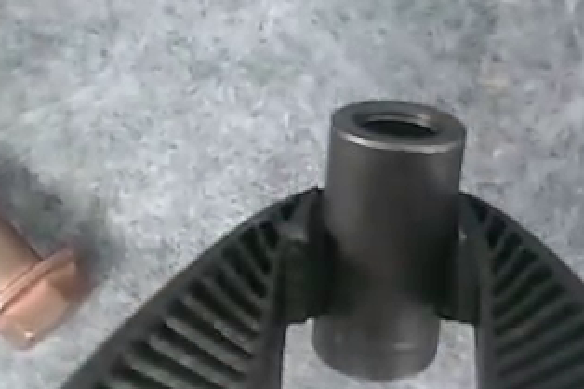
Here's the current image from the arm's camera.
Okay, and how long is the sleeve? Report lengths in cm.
4.1 cm
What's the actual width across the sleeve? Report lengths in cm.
1.9 cm
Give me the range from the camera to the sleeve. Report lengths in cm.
11.5 cm
